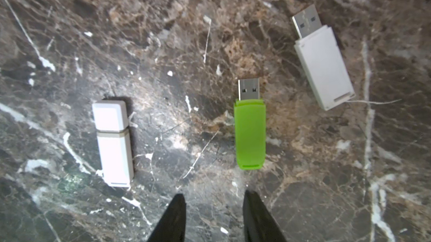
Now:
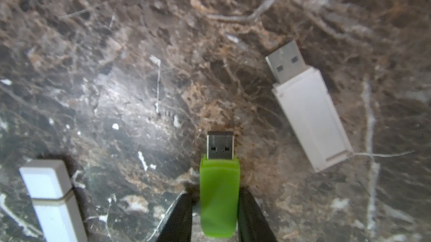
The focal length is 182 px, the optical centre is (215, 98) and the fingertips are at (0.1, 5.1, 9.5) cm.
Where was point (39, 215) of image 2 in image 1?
[101, 146]
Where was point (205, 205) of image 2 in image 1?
[238, 137]
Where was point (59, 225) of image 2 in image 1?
[118, 155]
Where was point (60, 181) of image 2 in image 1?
[123, 116]
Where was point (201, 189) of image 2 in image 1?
[235, 125]
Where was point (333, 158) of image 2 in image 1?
[339, 99]
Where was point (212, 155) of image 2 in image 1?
[243, 96]
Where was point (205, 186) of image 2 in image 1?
[238, 121]
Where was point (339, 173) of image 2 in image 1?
[343, 117]
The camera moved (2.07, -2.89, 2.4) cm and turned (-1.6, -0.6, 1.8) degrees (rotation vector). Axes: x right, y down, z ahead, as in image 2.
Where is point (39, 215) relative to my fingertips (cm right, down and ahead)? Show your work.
Same point in image 1: (101, 146)
Lens distortion: small
Without the rotation = (101, 146) rotated by (1.6, 0.6, -1.8) degrees = (106, 144)
Shift in y = 144 − 215 = -71 px
Pixels from centre = 144 − 98 = 46 px
Depth = (focal length × move down − pixels from centre × move ahead) / shift = (182 × (-2.89) − 46 × 2.4) / (-71) = (-525.98 − 110.4) / (-71) = -636.38 / (-71) = 9.0 cm
Right of the camera ≈ -8.7 cm
Down from the camera ≈ 5.4 cm
From the fingertips = (right, down, depth) − fingertips = (-8.7, 5.4, 9.0) − (0.1, 5.1, 9.5) = (-8.8, 0.3, -0.5) cm
Would closing now pinch that exact spot? no
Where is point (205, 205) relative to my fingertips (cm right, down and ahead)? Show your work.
Same point in image 1: (238, 137)
Lens distortion: small
Without the rotation = (238, 137) rotated by (1.6, 0.6, -1.8) degrees = (241, 131)
Shift in y = 131 − 205 = -74 px
Pixels from centre = 131 − 98 = 33 px
Depth = (focal length × move down − pixels from centre × move ahead) / shift = (182 × (-2.89) − 33 × 2.4) / (-74) = (-525.98 − 79.2) / (-74) = -605.18 / (-74) = 8.2 cm
Right of the camera ≈ -0.4 cm
Down from the camera ≈ 4.5 cm
From the fingertips = (right, down, depth) − fingertips = (-0.4, 4.5, 8.2) − (0.1, 5.1, 9.5) = (-0.5, -0.6, -1.3) cm
Would closing now pinch that exact spot? maybe
